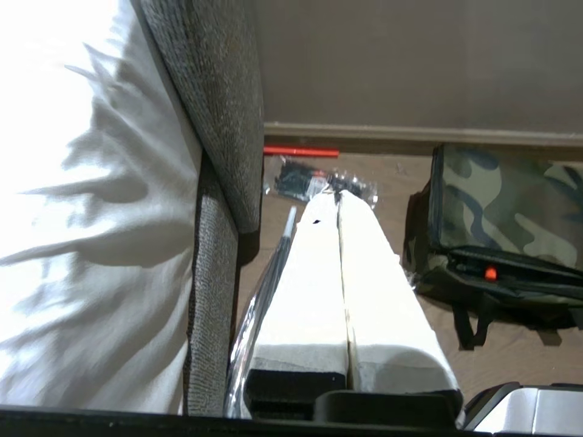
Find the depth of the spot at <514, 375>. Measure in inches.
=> roughly 26.5 in
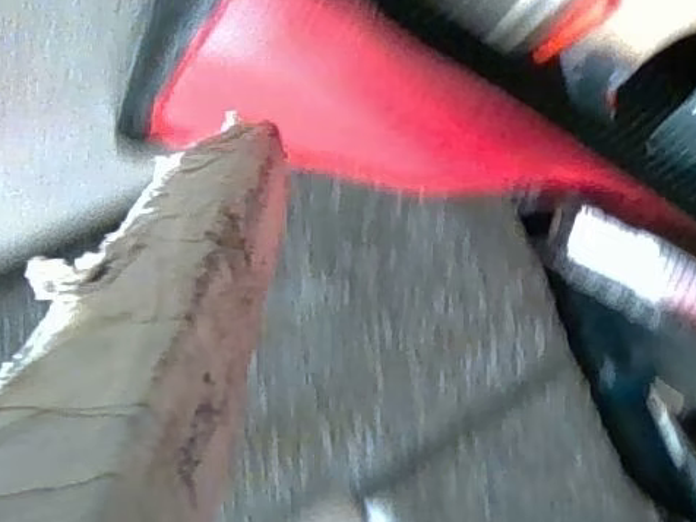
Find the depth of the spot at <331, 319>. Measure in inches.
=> roughly 29.8 in
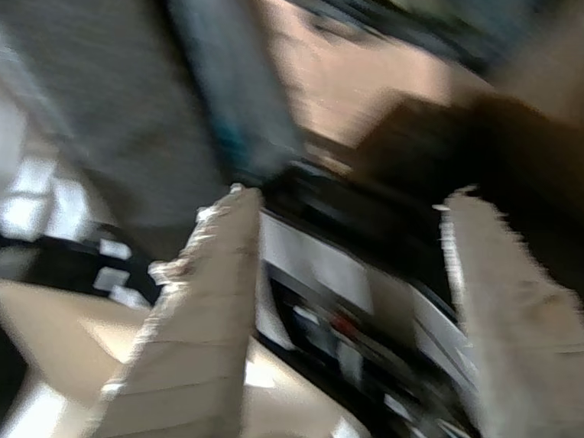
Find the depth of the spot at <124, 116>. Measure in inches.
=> roughly 29.9 in
